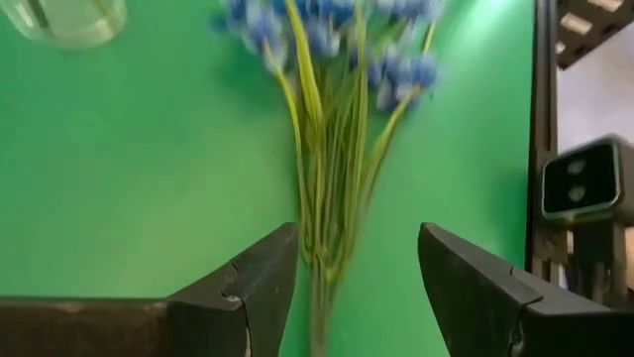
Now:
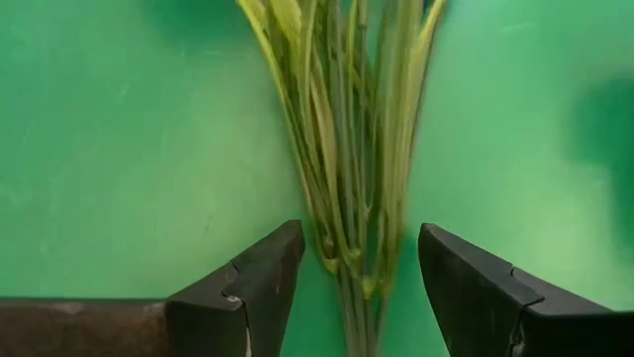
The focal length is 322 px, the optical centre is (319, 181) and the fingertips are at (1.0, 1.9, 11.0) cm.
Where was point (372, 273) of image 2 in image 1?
[333, 265]
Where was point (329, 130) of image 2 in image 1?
[322, 180]
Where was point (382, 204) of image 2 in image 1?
[345, 225]
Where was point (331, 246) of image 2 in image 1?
[310, 245]
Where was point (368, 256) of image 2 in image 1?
[332, 255]
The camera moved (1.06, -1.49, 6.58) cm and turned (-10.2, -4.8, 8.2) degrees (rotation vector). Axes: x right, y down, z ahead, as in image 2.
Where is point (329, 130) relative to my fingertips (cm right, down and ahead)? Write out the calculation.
Match in image 1: (322, 180)
Lens distortion: small
With the camera's turn undone = (322, 180) rotated by (10.2, 4.8, -8.2) degrees = (345, 120)
Disparity in x = 345 - 329 = 16 px
Pixels from centre = 345 - 319 = 26 px
Depth = (focal length × move right - pixels from centre × move ahead) / disparity = (322 × 1.06 - 26 × 6.58) / 16 = (341.32 - 171.08) / 16 = 170.24 / 16 = 10.6 cm
Right of the camera = (x - centre x) × depth / focal length = (329 - 319) × 10.6 / 322 = 0.3 cm
Down from the camera = (y - centre y) × depth / focal length = (130 - 181) × 10.6 / 322 = -1.7 cm
Offset = (right, down, depth) - fingertips = (0.3, -1.7, 10.6) - (1.0, 1.9, 11.0) = (-0.7, -3.6, -0.4) cm
Would closing now pinch that exact spot? no
